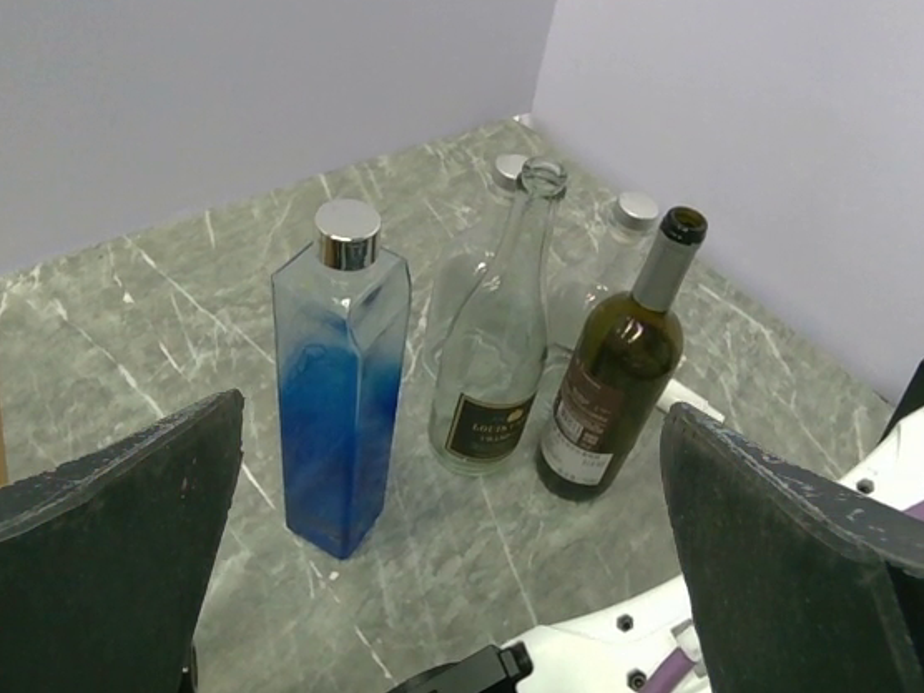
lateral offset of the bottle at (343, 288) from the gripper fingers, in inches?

2.6 in left.

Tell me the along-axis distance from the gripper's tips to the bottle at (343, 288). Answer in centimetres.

16.7 cm.

